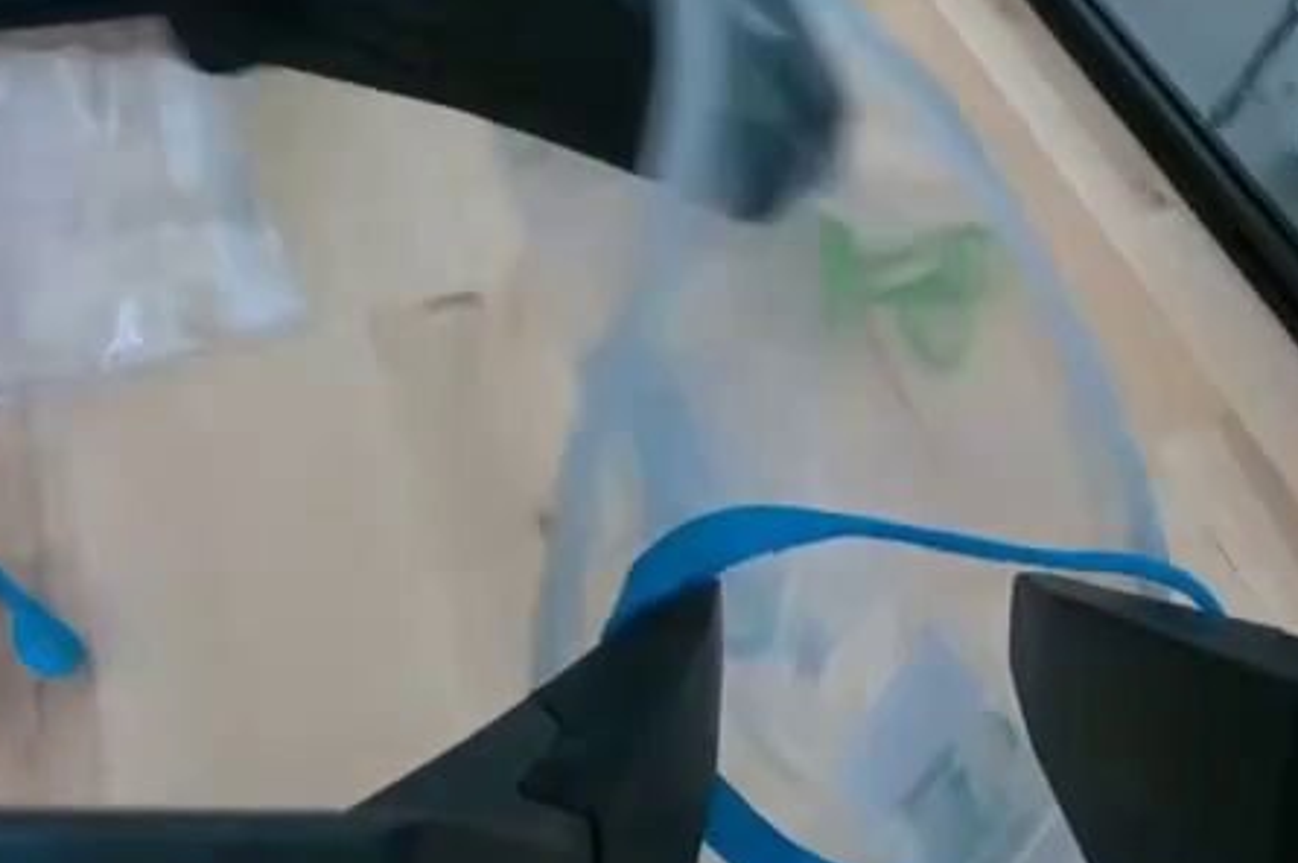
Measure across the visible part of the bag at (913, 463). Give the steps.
True span ≈ 20.9 cm
Edges: (578, 418), (1148, 496)
Span in pixels = √((1148 − 578)² + (496 − 418)²) = 575 px
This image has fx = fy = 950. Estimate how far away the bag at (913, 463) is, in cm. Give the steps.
Distance from the camera = focal length × true span / span in pixels = 950 × 20.9 / 575 = 34.5 cm
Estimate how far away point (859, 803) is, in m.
0.28
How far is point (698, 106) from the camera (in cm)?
8.4
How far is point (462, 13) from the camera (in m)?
0.10
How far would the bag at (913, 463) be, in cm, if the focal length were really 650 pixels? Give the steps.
Distance from the camera = focal length × true span / span in pixels = 650 × 20.9 / 575 = 23.6 cm
